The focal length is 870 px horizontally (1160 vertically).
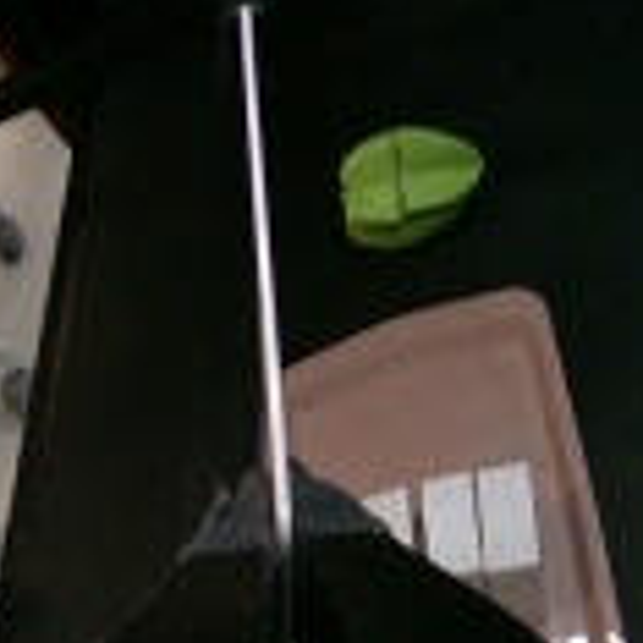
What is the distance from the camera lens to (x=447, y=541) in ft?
1.141

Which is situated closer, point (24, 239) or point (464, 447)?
point (464, 447)

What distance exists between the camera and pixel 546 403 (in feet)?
1.287

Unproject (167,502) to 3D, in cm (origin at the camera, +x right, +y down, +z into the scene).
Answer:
(-8.0, 7.1, 44.0)

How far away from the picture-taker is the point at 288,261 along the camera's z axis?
0.498 metres

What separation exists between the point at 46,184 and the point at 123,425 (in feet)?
3.510

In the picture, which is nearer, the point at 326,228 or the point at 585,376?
the point at 585,376

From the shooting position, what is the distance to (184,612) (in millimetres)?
95

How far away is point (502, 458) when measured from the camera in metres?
0.388

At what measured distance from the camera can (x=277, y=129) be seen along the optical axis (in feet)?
1.847

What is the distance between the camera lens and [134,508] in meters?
0.445

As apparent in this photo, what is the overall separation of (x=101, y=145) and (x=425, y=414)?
32.4cm

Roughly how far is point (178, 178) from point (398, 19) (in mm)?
163

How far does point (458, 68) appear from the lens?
0.534 meters

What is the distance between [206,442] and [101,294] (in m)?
0.134

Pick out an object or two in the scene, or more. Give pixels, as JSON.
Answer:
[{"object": "cleaver", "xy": [266, 266]}]

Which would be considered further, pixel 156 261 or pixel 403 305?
pixel 156 261

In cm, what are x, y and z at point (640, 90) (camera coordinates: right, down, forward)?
(16.6, -9.0, 47.7)
